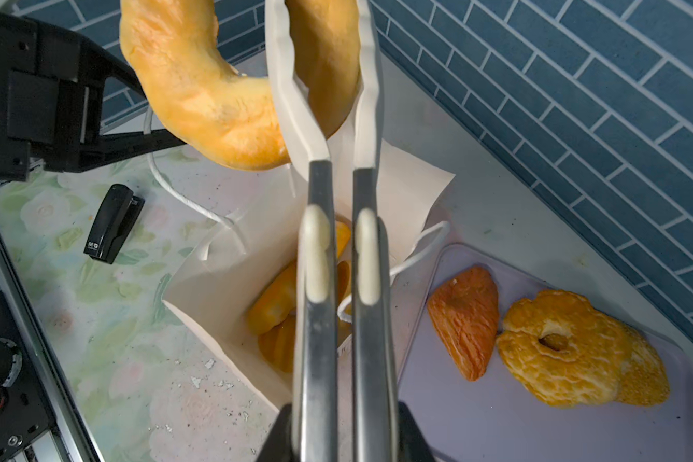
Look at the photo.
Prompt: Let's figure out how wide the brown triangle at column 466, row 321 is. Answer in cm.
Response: 8.6 cm.

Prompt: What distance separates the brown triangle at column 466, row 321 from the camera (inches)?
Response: 18.3 in.

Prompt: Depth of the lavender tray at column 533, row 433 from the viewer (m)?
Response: 0.454 m.

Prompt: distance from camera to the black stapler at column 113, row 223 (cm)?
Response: 49.3 cm.

